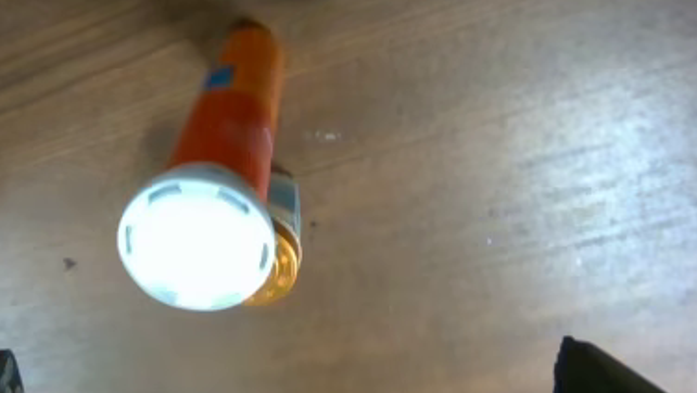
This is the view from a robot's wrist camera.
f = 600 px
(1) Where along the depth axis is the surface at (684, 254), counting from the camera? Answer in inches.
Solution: Around 12.0 in.
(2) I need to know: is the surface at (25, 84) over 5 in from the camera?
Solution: yep
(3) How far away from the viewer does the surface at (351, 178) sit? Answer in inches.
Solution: Approximately 10.8 in.
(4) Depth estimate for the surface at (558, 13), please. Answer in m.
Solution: About 0.243 m from the camera.
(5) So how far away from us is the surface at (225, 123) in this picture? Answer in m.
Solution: Estimated at 0.159 m.
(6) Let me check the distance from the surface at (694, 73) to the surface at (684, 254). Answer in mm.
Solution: I get 91 mm.
